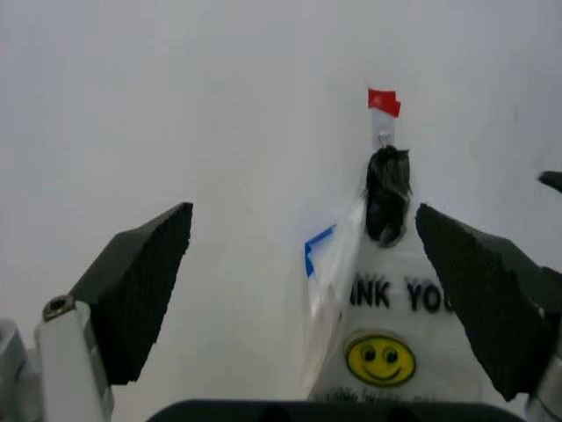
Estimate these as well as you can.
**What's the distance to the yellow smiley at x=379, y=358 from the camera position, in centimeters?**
Around 47.3cm

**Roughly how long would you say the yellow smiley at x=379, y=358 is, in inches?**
Around 4.3in

